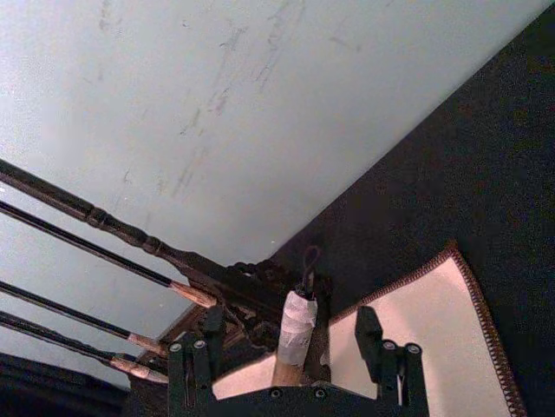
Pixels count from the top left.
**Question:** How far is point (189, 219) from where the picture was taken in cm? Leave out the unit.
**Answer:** 46.3

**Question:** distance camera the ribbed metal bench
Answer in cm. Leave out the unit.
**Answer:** No ribbed metal bench visible

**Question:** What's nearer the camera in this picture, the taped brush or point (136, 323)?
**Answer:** taped brush

